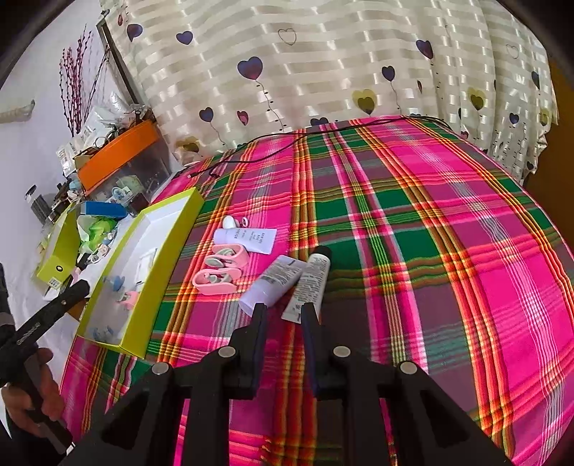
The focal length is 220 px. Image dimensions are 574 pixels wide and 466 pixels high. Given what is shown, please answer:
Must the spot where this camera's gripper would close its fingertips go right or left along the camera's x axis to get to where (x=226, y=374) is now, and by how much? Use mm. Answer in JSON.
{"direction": "left", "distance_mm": 22}

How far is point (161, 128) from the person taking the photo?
48.0 centimetres

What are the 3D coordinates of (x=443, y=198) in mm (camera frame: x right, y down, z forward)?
(186, -63, 204)

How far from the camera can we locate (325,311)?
0.166 m

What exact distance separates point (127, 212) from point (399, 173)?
64.0 cm

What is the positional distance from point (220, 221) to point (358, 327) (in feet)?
0.774

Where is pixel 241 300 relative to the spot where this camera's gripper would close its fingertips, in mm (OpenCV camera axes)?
(-35, 2, 39)

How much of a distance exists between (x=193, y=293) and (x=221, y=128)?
0.519 meters

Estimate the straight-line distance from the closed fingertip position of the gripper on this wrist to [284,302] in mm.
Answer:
52

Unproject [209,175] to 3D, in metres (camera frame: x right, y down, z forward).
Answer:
(-0.175, -0.177, 0.470)

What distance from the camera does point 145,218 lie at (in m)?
0.383

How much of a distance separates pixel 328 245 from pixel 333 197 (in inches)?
3.20

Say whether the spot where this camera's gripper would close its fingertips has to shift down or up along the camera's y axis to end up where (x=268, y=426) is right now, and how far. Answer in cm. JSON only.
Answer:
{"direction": "down", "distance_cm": 8.2}

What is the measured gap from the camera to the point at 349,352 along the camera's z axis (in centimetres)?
7.8

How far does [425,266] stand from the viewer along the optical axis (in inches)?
6.30

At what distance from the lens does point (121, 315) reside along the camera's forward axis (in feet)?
0.761

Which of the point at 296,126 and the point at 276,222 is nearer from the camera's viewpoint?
the point at 276,222

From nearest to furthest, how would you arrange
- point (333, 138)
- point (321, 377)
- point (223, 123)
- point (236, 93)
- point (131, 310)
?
1. point (321, 377)
2. point (131, 310)
3. point (333, 138)
4. point (236, 93)
5. point (223, 123)

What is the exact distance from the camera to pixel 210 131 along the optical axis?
53.9 centimetres

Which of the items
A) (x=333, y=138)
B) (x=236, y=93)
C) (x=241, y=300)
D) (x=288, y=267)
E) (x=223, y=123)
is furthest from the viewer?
(x=223, y=123)

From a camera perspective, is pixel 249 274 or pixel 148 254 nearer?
pixel 249 274

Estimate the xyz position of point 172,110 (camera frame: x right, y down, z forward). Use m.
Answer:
(-0.303, -0.380, 0.446)

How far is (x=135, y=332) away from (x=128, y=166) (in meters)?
0.509

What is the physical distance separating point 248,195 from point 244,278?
0.160m

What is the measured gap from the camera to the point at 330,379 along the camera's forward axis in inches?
2.70

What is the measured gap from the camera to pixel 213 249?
242mm

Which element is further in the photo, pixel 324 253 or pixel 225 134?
pixel 225 134
